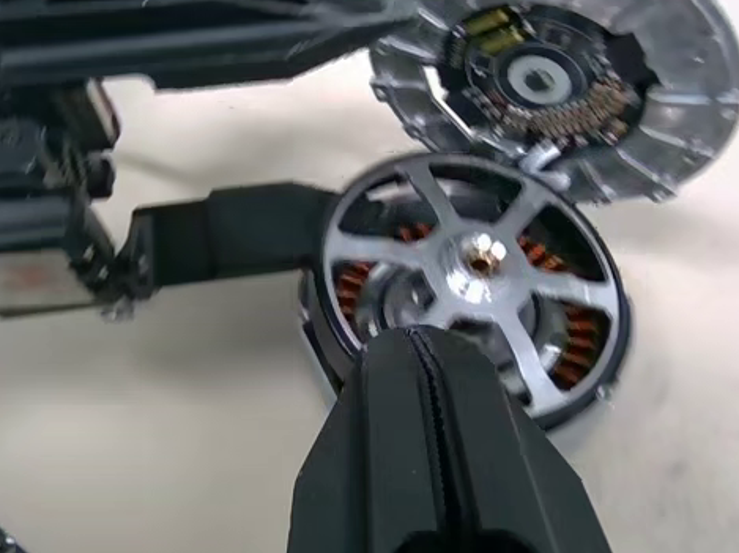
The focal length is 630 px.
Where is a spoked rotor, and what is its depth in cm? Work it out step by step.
Pixel: (457, 243)
Opposite edges: (324, 232), (628, 328)
Size in the image = √((628 - 324)² + (328 - 232)²) = 319 px
Physical size ≈ 8.5 cm
Distance = focal length × physical size / size in the image = 630 × 8.5 / 319 = 16.8 cm
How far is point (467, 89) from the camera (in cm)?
17.2
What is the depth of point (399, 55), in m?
0.167
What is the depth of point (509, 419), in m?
0.070
